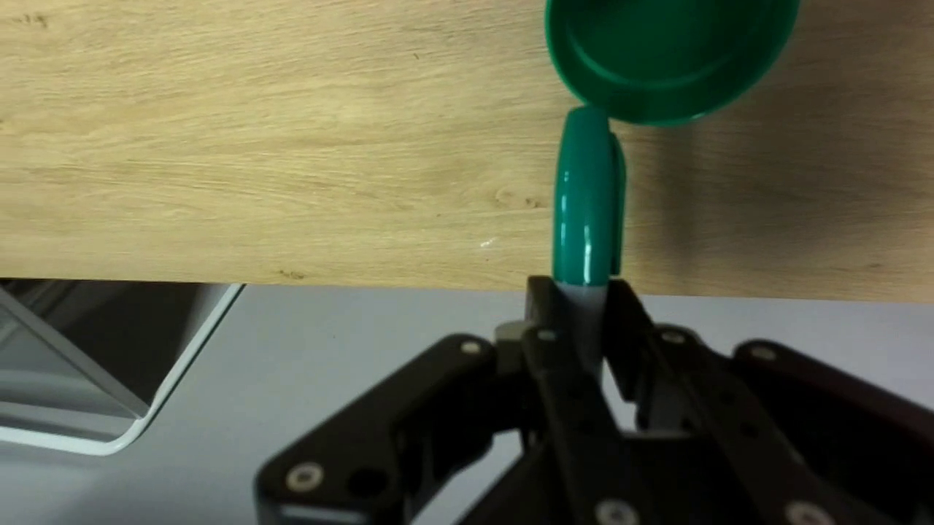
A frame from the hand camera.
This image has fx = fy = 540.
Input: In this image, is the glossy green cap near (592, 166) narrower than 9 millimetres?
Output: No.
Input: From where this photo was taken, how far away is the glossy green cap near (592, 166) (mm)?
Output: 153 millimetres.
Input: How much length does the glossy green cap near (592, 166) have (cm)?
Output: 5.4 centimetres.
